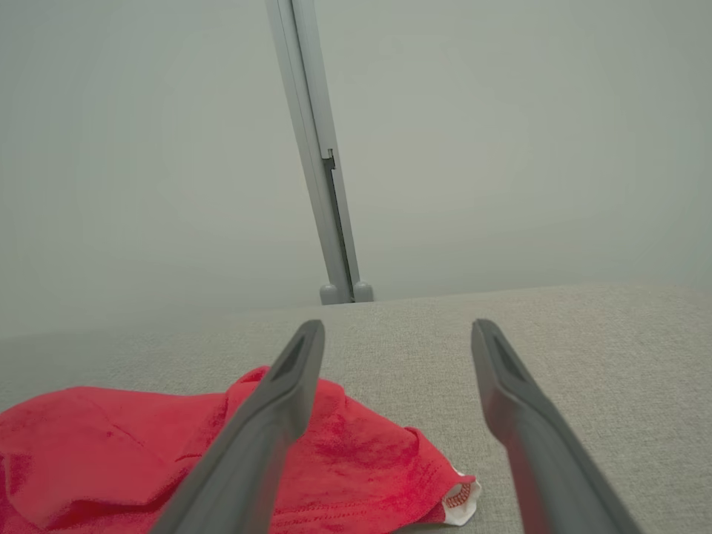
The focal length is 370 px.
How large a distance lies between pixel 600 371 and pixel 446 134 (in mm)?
473

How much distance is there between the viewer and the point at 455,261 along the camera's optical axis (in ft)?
2.354

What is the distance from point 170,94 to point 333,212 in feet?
1.078

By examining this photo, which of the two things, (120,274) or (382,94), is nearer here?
(382,94)

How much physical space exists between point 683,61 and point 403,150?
1.483 feet

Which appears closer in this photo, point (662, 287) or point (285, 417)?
point (285, 417)

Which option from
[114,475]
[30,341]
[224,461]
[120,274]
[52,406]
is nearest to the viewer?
[224,461]

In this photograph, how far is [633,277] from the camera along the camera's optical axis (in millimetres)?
677

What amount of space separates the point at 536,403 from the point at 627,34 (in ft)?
2.279

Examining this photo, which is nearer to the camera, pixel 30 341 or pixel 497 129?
pixel 30 341

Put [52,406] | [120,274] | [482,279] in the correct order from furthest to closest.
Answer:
[120,274] → [482,279] → [52,406]

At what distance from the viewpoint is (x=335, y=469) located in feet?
0.577

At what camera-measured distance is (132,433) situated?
22.1 cm

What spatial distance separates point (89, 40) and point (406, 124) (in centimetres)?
52.6

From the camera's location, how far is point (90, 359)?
16.13 inches

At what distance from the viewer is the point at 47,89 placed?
0.673 metres

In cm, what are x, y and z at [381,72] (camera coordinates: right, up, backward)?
(4.1, 30.6, -59.8)

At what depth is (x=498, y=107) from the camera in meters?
0.593

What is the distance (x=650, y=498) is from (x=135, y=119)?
834 millimetres

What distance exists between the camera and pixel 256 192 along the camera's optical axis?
2.339 ft

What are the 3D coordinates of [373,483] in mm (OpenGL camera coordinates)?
(8, -112, -179)

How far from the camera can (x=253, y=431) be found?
6.9cm

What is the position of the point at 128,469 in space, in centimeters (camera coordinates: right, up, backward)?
(-12.2, -10.9, -19.6)
